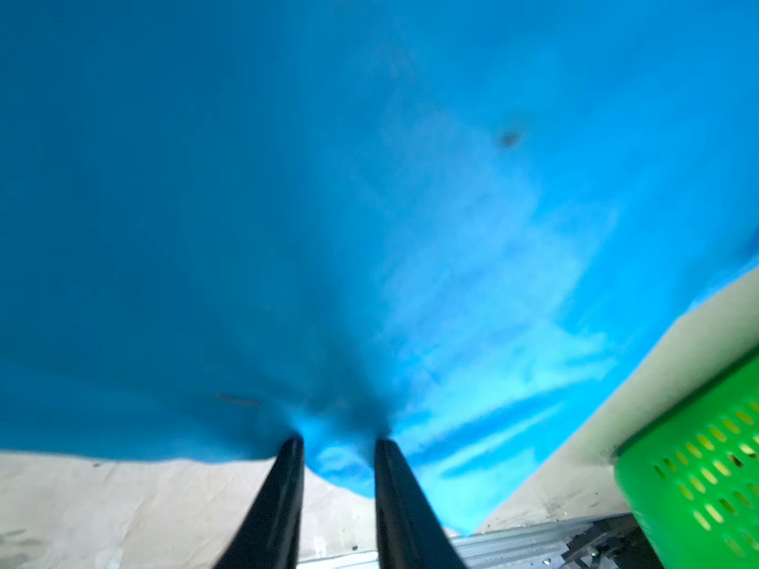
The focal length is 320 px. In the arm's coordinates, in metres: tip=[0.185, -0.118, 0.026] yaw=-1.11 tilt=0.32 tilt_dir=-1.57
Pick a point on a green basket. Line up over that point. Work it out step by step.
Green basket: pixel (715, 469)
Going straight down, the gripper lands at: (339, 422)
Gap right in the picture ≈ 0.197 m
Gap up in the picture ≈ -0.081 m
Picture right, in the arm's axes = (cos(yaw), sin(yaw)) = (cos(-1.11), sin(-1.11)) = (0.445, -0.896)
Picture up, in the arm's axes = (-sin(yaw), cos(yaw)) = (0.896, 0.445)
Move = gap right × picture right + gap up × picture up = 0.197 × (0.445, -0.896) + (-0.081) × (0.896, 0.445) = (0.015, -0.213) m
Goal = tip + move = (0.185, -0.118) + (0.015, -0.213) = (0.200, -0.331) m
Distance to move = √(0.015² + (-0.213)²) = 0.214 m
Lined up to begin with (within 0.02 m)? 0.214 ≥ 0.02, so no
